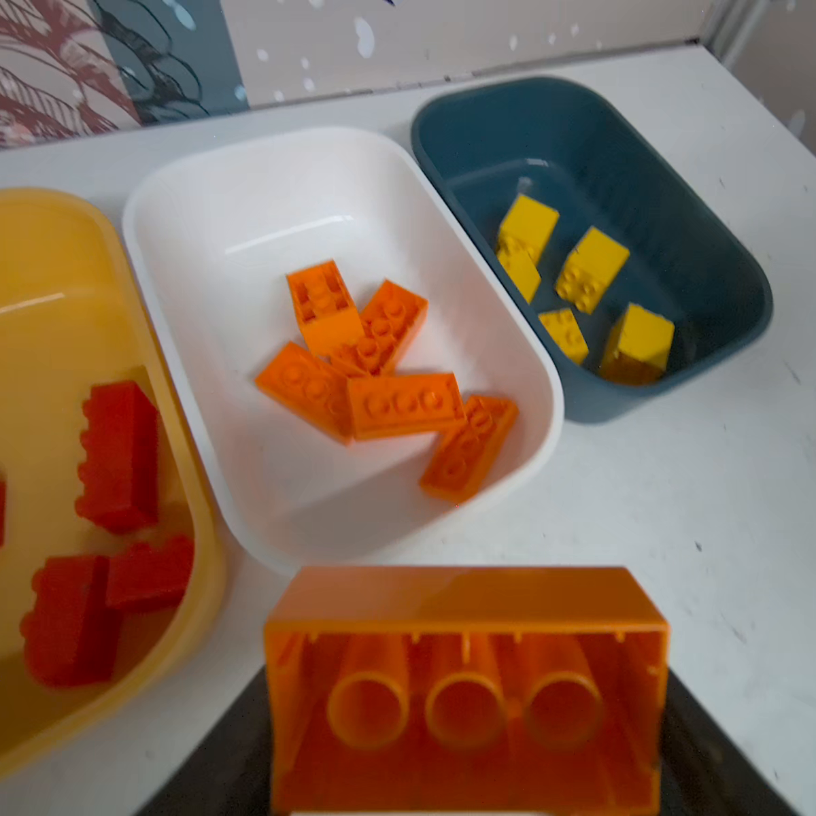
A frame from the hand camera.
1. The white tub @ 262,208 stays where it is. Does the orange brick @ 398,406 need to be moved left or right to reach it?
left
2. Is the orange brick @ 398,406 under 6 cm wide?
yes
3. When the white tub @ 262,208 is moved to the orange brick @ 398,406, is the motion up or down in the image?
down
